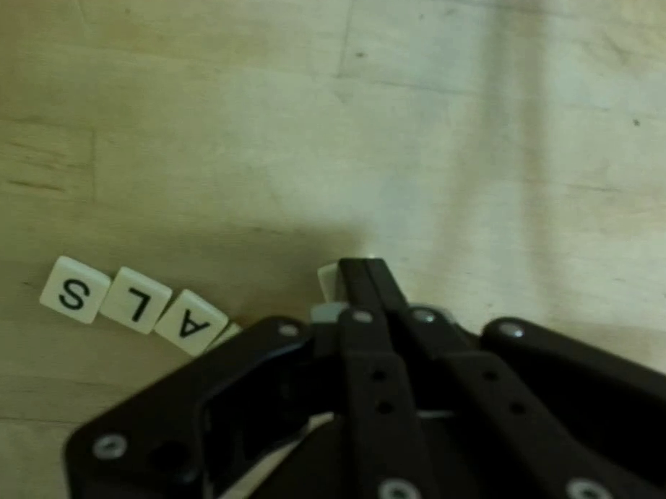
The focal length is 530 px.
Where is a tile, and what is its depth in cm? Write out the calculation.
Pixel: (139, 297)
Endpoints: (110, 288), (161, 313)
Size in pixels = √((161 - 110)² + (313 - 288)²) = 57 px
Real size ≈ 1.9 cm
Distance = focal length · real size / size in pixels = 530 · 1.9 / 57 = 17.7 cm
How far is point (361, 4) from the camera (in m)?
0.142
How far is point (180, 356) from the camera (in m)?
0.188
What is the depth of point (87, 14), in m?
0.143
